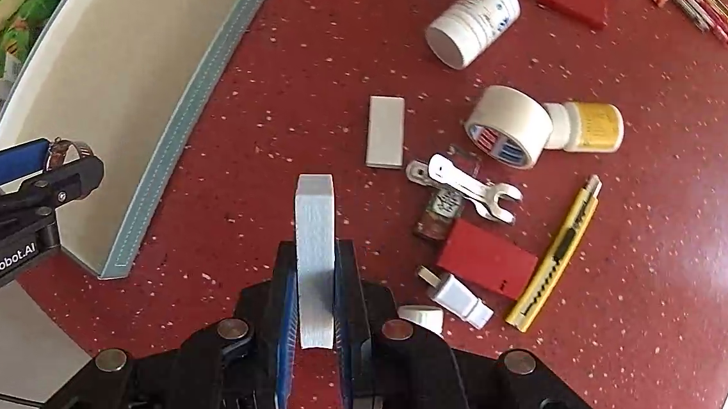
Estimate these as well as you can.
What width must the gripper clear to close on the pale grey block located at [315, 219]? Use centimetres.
That'd be about 1.0 centimetres.
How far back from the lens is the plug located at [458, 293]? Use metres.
Somewhere near 0.218 metres.
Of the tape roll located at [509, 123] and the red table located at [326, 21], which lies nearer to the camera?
The tape roll, I think.
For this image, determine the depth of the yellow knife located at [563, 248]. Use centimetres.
That's 23.1 centimetres.
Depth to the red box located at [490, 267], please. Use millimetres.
Depth: 232 millimetres.
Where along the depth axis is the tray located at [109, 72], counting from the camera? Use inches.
The depth is 13.0 inches.
